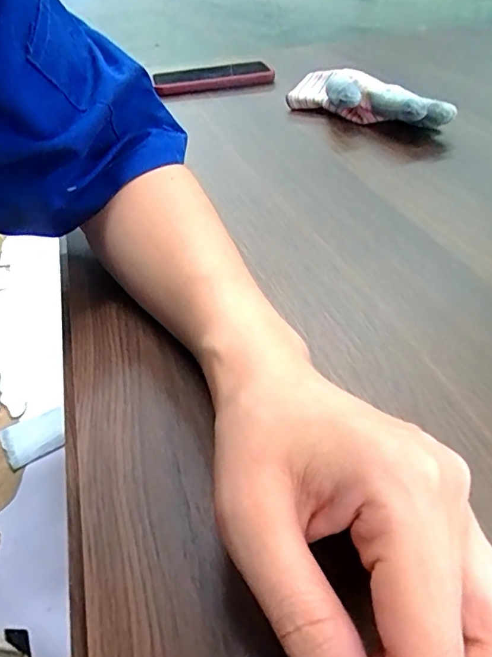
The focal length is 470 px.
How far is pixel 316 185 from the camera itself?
401 mm

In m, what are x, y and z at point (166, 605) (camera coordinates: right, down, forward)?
(-0.027, 0.095, 0.163)

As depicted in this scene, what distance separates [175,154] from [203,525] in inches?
8.34

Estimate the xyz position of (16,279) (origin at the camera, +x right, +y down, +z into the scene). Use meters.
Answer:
(-0.379, -0.080, 0.780)

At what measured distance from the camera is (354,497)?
122mm

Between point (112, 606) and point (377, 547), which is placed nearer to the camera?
point (377, 547)

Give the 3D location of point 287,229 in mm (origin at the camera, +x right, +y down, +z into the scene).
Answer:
(30, -72, 344)

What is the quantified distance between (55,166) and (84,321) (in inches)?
3.40

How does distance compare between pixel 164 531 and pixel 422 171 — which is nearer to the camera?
pixel 164 531

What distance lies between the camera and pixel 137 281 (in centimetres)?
24.6

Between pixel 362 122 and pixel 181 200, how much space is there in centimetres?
32.1

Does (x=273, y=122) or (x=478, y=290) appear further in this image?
(x=273, y=122)

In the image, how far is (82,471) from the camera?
204mm

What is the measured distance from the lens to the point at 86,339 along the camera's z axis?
26.7 centimetres

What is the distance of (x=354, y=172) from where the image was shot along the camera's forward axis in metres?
0.42

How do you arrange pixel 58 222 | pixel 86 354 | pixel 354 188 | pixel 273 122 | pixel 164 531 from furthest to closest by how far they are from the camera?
pixel 273 122 → pixel 354 188 → pixel 58 222 → pixel 86 354 → pixel 164 531

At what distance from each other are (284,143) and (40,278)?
50.2cm

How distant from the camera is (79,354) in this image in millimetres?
259

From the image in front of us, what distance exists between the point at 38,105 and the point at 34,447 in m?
0.39

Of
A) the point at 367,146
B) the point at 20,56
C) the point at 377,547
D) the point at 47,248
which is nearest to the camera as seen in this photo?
the point at 377,547

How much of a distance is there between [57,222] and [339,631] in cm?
26.2

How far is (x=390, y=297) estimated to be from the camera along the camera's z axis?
0.926ft

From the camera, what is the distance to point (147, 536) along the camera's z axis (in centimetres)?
18.1
